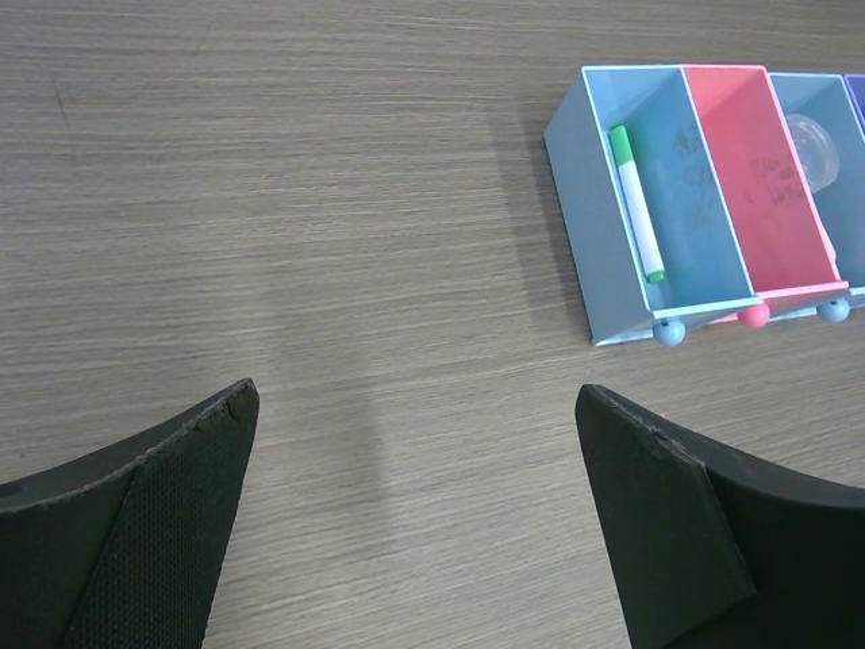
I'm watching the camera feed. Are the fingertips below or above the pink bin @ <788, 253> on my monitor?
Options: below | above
below
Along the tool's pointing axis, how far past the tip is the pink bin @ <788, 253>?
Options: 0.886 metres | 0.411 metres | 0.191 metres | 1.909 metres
0.191 metres
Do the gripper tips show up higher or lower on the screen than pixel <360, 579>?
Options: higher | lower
higher
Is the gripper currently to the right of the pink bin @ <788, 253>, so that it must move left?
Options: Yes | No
No
